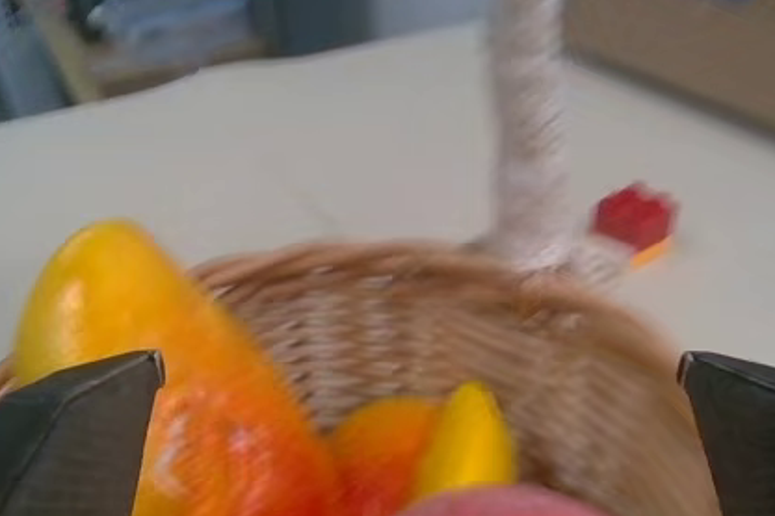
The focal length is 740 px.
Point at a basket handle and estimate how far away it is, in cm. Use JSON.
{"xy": [530, 238], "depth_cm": 21.2}
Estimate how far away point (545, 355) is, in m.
0.24
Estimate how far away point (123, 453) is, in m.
0.09
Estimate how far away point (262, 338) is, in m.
0.24
